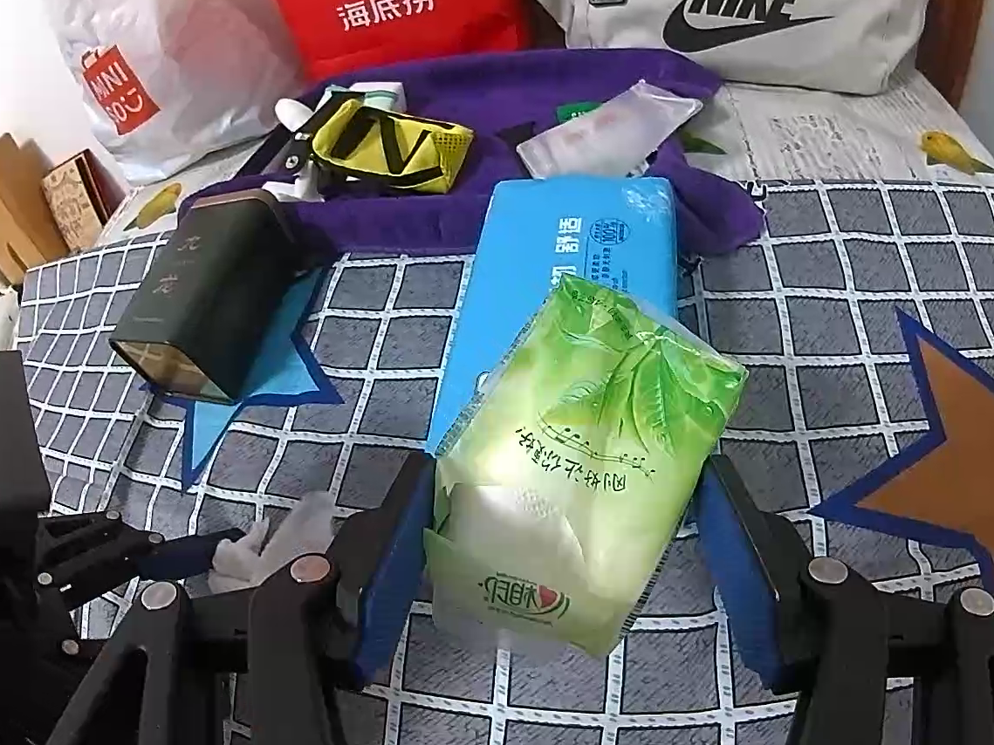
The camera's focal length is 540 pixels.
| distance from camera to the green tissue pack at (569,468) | 11 cm |
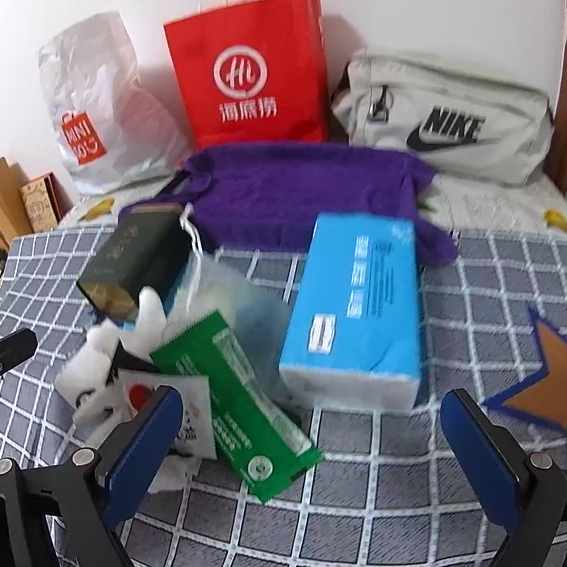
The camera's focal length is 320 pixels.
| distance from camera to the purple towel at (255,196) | 42 cm |
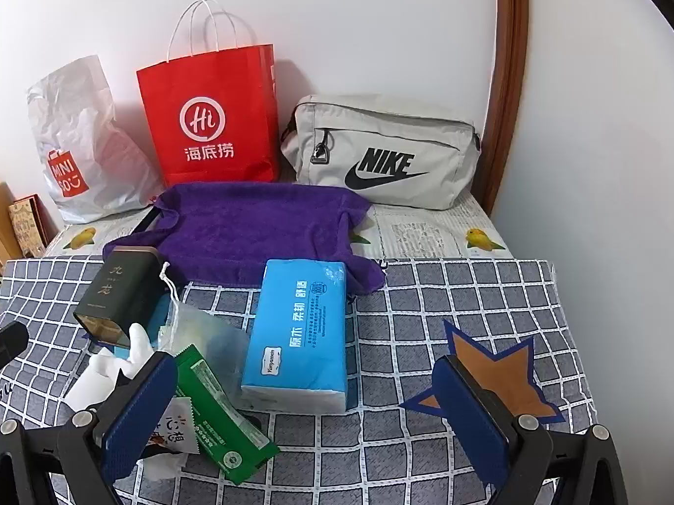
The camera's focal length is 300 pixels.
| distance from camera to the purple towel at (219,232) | 47 cm |
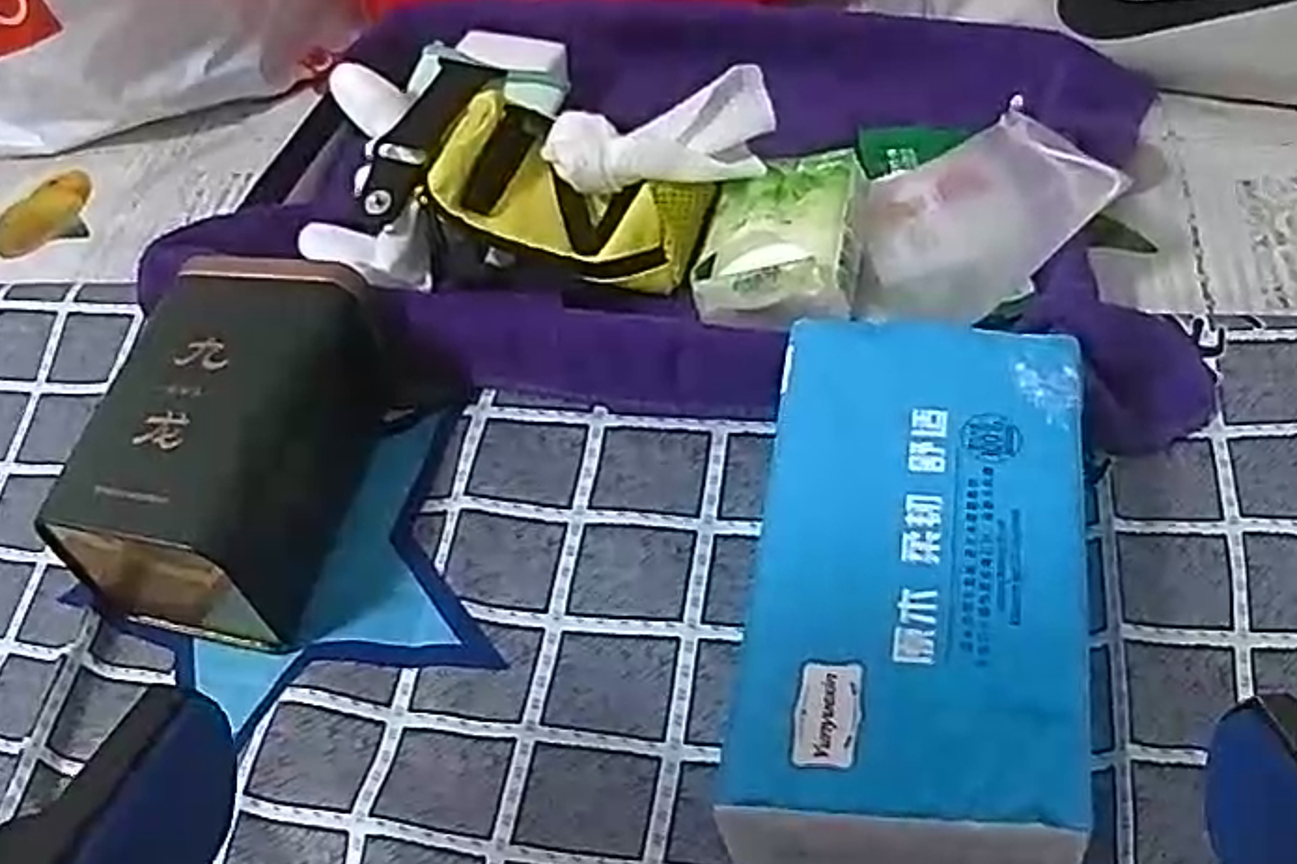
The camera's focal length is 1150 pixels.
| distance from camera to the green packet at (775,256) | 40 cm |
